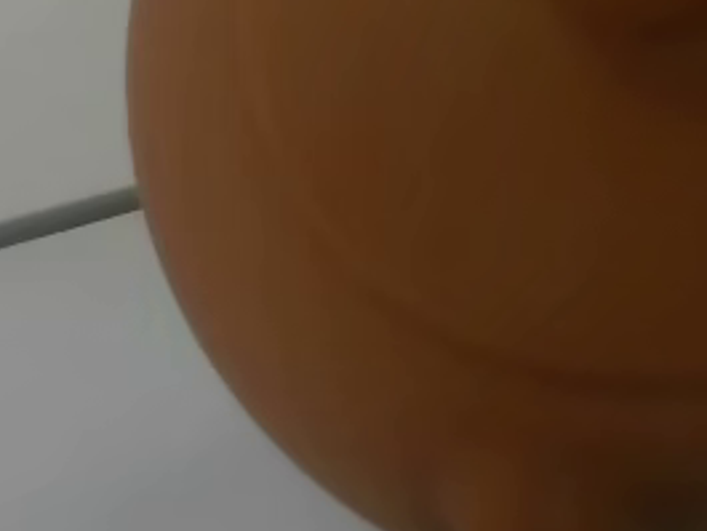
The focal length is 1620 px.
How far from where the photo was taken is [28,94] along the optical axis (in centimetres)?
31.0

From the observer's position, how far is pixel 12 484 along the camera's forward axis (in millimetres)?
308

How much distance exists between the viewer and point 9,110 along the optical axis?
31.0 cm

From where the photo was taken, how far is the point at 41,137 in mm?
310

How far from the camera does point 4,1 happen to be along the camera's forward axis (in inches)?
12.22
